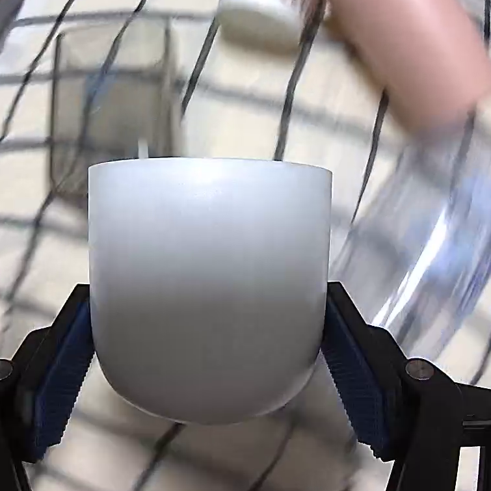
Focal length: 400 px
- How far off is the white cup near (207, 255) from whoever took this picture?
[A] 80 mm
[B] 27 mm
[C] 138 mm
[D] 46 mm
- A
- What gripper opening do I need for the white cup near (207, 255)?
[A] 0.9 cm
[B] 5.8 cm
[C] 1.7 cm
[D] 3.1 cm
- B
